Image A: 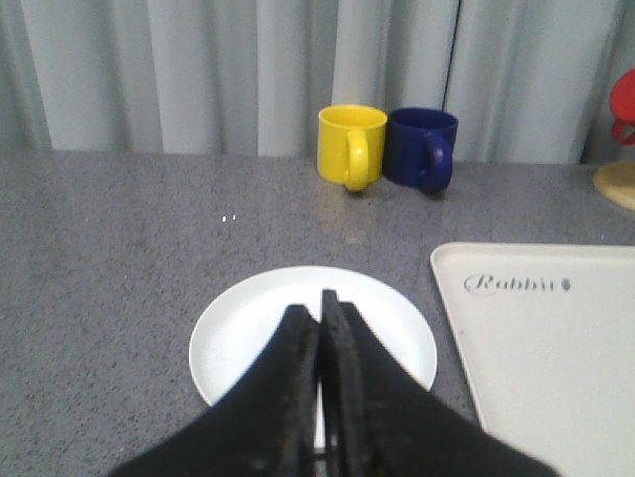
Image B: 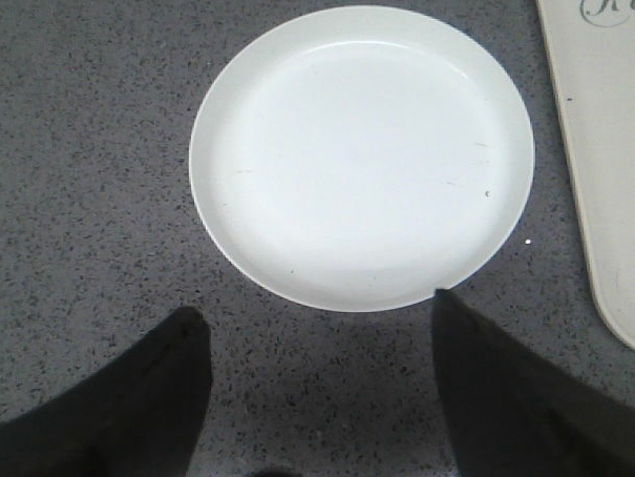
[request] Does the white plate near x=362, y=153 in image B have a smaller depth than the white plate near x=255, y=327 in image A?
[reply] Yes.
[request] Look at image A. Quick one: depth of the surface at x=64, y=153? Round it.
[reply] 74 centimetres.
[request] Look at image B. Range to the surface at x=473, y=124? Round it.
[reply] 29 centimetres.
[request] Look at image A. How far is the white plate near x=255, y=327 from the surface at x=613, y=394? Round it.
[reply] 27 centimetres.
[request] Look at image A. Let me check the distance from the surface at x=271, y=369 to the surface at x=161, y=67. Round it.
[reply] 67 centimetres.
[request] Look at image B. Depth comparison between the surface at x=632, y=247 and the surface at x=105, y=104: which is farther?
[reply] The surface at x=105, y=104.
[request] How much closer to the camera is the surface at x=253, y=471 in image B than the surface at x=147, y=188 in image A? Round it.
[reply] 40 centimetres.
